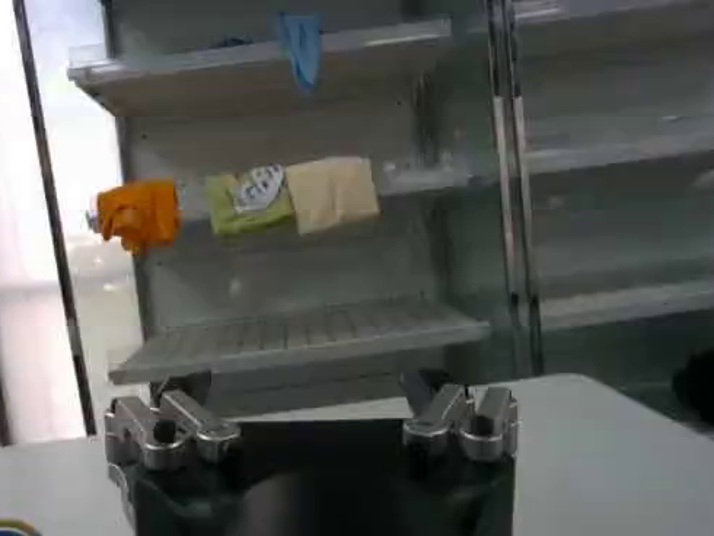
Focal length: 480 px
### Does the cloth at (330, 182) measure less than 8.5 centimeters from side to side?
no

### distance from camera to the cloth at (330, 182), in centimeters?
110.1

